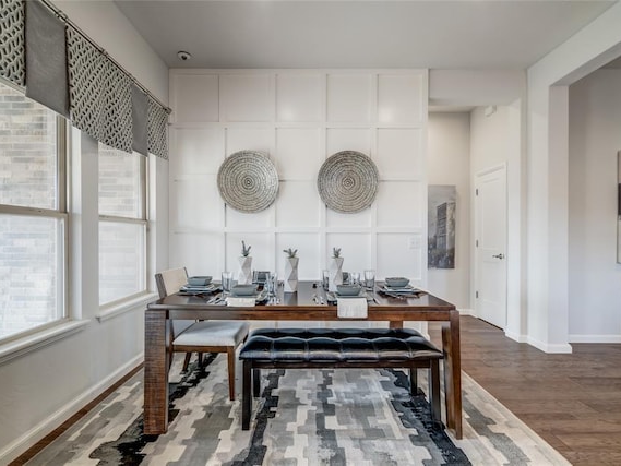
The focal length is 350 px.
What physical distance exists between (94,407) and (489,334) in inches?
152

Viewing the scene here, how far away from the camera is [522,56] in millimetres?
3419

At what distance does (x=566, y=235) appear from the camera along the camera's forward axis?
3.41 m

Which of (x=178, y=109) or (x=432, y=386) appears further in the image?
(x=178, y=109)

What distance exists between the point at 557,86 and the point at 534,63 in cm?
36

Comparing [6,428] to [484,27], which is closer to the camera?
[6,428]

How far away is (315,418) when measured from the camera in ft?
6.91

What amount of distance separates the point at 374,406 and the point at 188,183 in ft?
8.96

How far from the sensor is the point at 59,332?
202cm

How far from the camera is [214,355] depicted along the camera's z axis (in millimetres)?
3240

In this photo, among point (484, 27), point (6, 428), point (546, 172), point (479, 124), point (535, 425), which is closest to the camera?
point (6, 428)

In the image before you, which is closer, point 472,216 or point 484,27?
point 484,27

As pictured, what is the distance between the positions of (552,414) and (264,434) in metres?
1.80

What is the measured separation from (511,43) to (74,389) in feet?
14.4

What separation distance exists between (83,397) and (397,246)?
2.91 meters

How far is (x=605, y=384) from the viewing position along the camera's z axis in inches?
105

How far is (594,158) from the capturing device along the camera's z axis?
3.67m

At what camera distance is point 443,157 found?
16.0 ft

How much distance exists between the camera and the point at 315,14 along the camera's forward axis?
8.90ft

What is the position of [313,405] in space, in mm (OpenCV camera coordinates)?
(20, 1123, 2270)

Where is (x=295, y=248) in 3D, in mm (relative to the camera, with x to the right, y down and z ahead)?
(-162, 160, 3654)

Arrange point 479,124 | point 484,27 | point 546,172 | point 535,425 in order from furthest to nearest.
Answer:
point 479,124 > point 546,172 > point 484,27 > point 535,425

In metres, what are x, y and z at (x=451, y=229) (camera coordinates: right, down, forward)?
(1.95, -0.05, 4.85)
